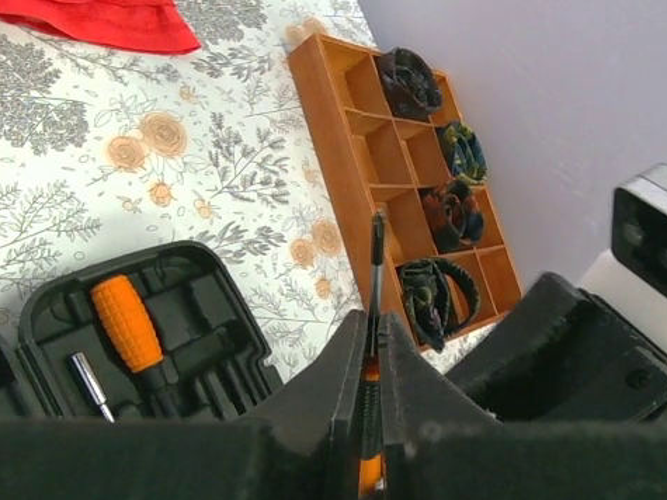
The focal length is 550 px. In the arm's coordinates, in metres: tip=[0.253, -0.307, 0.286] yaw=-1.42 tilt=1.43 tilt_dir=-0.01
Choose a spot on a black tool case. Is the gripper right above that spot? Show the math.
Black tool case: pixel (216, 349)
Going straight down, the gripper lands at: (23, 437)
Error right in the image ~ 0.110 m
Error up in the image ~ 0.077 m
Image right, in the arm's axes = (cos(yaw), sin(yaw)) = (cos(-1.42), sin(-1.42)) = (0.150, -0.989)
Image up, in the arm's axes = (-sin(yaw), cos(yaw)) = (0.989, 0.150)
Move = error right * image right + error up * image up = 0.110 * (0.150, -0.989) + 0.077 * (0.989, 0.150) = (0.093, -0.097) m
New position = tip + move = (0.253, -0.307) + (0.093, -0.097) = (0.346, -0.404) m
Length of the move = sqrt(0.093**2 + (-0.097)**2) = 0.134 m
Lined up (within 0.02 m)? 0.134 >= 0.02, so no
